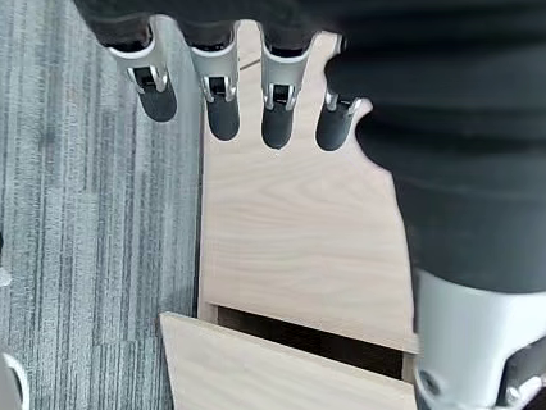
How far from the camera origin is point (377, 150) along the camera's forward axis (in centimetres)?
7.0

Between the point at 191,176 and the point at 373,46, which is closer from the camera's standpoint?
the point at 373,46

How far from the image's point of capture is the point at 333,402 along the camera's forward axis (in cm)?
52.5

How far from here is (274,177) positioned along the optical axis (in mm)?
647

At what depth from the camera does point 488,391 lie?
3.00 inches

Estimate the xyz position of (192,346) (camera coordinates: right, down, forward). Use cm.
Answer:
(-15.1, 26.6, 72.6)

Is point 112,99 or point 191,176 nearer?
point 112,99

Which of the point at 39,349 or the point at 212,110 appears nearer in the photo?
the point at 212,110

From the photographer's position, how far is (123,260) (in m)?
0.677

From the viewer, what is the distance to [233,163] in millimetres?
722

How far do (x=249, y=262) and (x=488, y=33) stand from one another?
2.098 feet

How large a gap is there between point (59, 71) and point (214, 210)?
0.335 metres

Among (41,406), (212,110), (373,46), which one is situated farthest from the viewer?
(41,406)

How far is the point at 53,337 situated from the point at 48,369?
0.161 ft

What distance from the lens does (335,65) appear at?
7.0cm

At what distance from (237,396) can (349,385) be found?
0.755 ft

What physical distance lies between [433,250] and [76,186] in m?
0.654

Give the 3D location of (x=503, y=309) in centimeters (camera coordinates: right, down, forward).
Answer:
(3.8, 1.7, 6.7)

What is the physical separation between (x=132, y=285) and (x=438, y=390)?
67.6 centimetres

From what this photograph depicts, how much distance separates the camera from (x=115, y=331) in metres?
0.661

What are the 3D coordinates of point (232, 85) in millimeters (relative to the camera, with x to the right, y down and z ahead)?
(-17, -50, 171)

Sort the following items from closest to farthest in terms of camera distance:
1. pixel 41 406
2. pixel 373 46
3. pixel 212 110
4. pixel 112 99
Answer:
pixel 373 46
pixel 212 110
pixel 41 406
pixel 112 99

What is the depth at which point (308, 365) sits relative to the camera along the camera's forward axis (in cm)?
55.1
